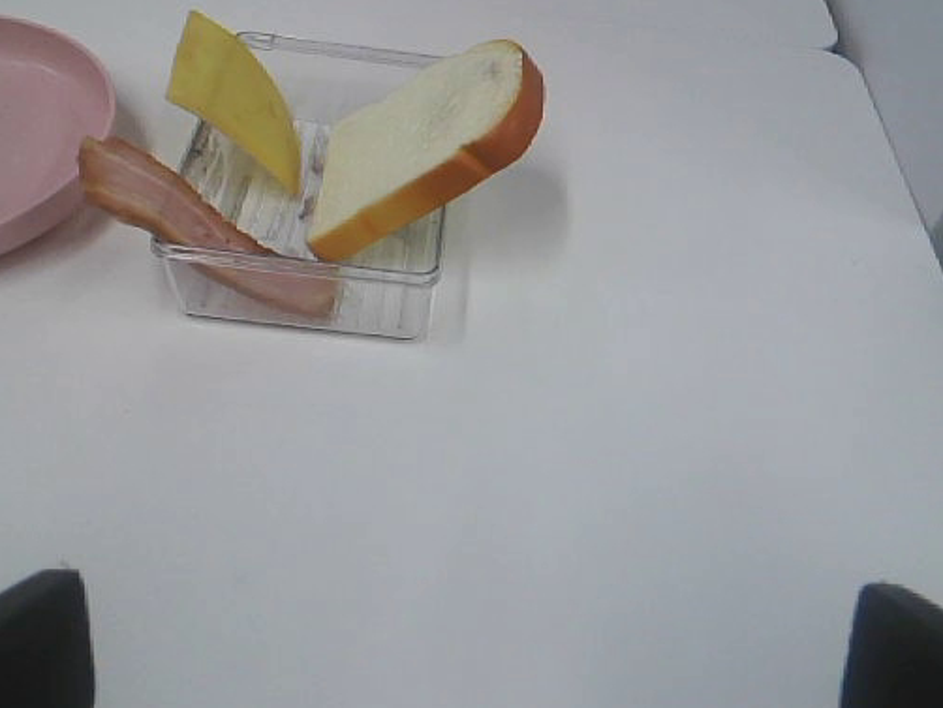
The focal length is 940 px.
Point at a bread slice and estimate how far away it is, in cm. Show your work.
Location: (425, 143)
Opposite edges: (314, 210), (538, 73)
Apparent size = √((538 − 314)² + (210 − 73)²) = 263 px
Real size ≈ 13.0 cm
Distance = focal length × real size ÷ apparent size = 940 × 13.0 ÷ 263 = 46.5 cm
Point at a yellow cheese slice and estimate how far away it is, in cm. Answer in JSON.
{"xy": [220, 81], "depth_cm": 49.1}
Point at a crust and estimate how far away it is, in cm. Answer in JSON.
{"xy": [511, 134], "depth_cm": 42.7}
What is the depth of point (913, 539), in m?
0.409
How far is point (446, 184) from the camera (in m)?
0.438
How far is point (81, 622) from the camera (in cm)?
11.8
